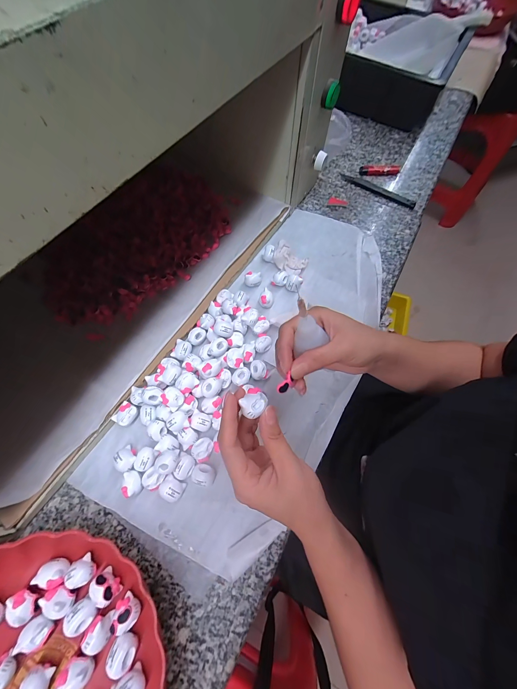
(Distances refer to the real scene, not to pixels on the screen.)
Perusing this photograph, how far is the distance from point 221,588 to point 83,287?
0.404 meters

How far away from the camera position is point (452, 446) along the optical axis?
223mm

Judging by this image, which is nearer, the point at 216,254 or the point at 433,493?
the point at 433,493

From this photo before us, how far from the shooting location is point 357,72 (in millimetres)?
537

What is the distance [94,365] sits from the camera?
32.2 cm

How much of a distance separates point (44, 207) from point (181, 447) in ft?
0.805

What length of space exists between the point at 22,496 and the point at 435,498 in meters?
0.398

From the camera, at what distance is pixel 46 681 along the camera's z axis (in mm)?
215

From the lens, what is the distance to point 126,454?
0.281 m

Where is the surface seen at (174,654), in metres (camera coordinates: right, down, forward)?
(-0.078, 0.287, 0.234)

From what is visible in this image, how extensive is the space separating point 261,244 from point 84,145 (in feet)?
0.988

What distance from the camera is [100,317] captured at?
345mm

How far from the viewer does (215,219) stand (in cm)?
42.0

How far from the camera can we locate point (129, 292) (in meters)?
0.357

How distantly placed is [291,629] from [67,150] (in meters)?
0.961

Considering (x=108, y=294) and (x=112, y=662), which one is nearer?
(x=112, y=662)

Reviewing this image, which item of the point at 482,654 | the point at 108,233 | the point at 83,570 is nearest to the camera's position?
the point at 482,654

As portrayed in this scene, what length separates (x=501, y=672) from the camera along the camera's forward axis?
0.463ft

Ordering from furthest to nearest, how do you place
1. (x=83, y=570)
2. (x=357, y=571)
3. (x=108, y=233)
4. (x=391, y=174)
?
(x=391, y=174) → (x=108, y=233) → (x=83, y=570) → (x=357, y=571)

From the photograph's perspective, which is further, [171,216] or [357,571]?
[171,216]

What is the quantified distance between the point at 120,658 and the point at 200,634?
0.068 metres

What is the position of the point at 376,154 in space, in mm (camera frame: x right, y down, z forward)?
(274, -440, 586)

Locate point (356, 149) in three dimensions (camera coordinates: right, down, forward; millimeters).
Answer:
(229, -458, 592)
